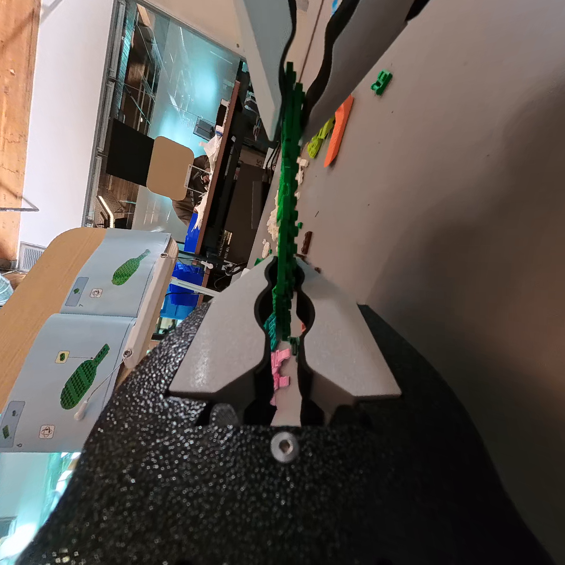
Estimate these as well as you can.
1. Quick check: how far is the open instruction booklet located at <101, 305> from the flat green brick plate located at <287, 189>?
Just about 429 millimeters.
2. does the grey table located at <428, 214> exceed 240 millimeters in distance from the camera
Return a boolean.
false
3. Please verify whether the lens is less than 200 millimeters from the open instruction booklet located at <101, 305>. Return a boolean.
false
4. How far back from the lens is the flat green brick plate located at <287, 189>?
It's roughly 108 millimeters from the lens.
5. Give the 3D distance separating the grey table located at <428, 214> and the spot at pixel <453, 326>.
Around 58 millimeters.
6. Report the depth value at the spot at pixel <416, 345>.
Roughly 110 millimeters.
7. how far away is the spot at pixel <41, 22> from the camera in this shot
About 2675 millimeters from the camera.
